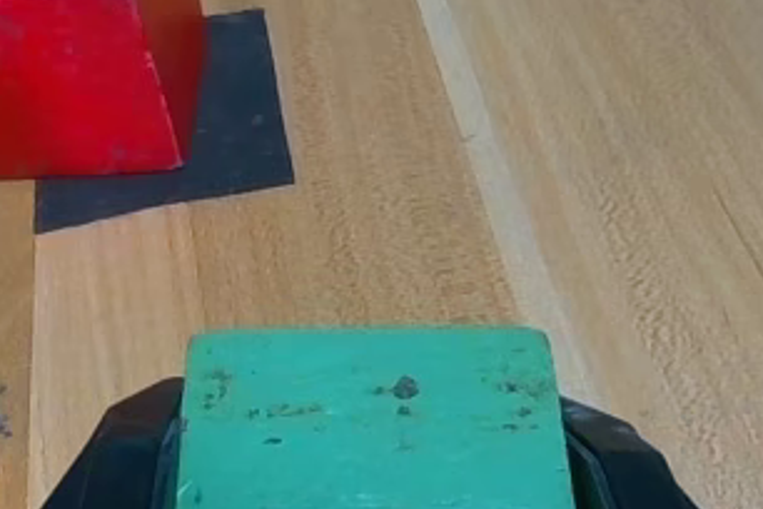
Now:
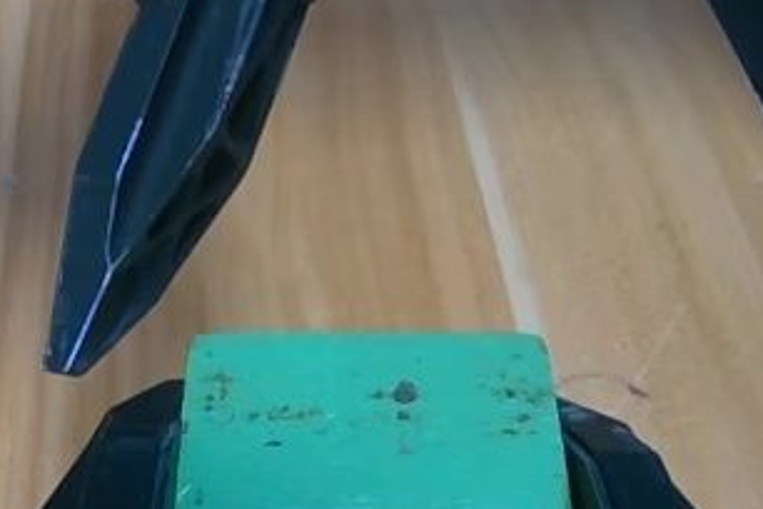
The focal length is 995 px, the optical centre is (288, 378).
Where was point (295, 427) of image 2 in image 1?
moved
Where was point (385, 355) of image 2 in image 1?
moved
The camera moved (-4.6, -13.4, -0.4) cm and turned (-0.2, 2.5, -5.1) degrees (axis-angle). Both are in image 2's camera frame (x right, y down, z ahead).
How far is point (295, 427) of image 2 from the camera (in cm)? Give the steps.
Same point in image 1: it moved, so can't triangulate
Depth by eye: about 10.4 cm
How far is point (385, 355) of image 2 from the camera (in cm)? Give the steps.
Same point in image 1: it moved, so can't triangulate
Depth by eye: about 10.9 cm
